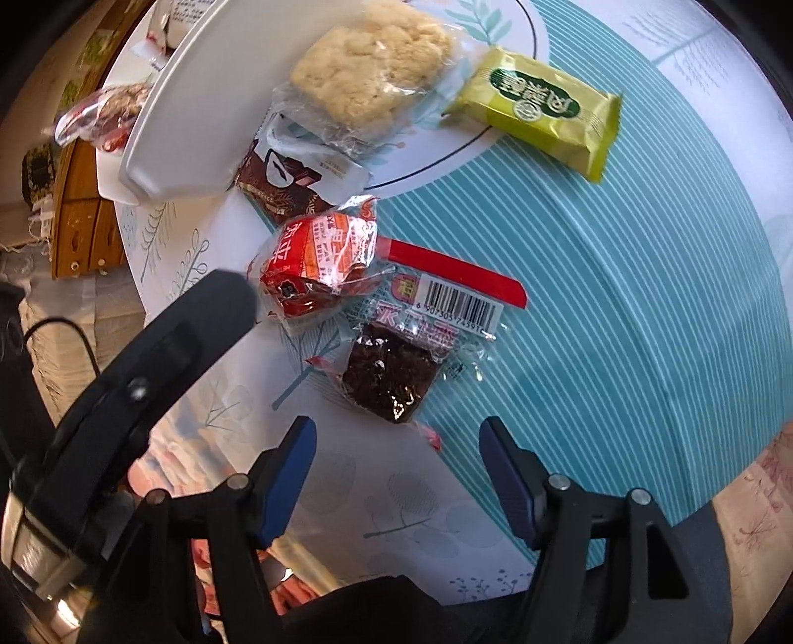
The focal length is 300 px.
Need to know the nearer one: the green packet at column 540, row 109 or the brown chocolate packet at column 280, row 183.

green packet

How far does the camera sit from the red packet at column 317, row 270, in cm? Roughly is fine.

11

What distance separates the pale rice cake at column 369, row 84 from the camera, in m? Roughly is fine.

0.09

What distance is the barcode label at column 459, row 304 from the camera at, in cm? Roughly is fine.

12

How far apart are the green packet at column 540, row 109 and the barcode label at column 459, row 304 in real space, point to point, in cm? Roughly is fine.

9

